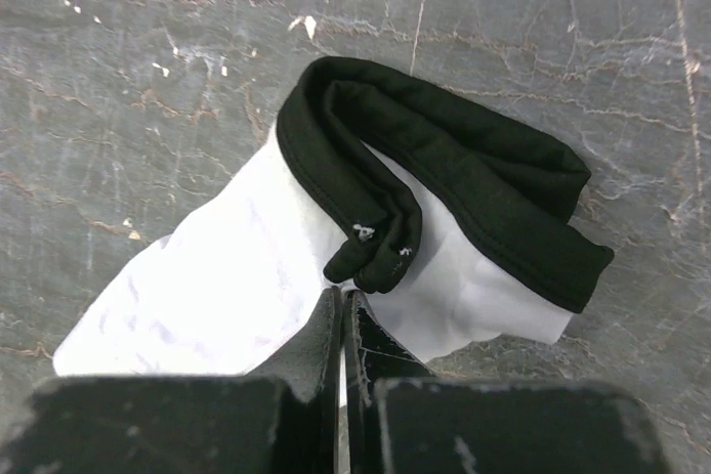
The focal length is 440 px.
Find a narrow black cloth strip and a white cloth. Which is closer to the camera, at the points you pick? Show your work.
Narrow black cloth strip: at (506, 176), depth ≈ 14.6 cm
White cloth: at (211, 297), depth ≈ 17.9 cm
Depths: 14.6 < 17.9
Closer: narrow black cloth strip
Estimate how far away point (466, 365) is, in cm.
16.6
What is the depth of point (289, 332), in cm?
16.9
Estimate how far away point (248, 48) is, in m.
0.180
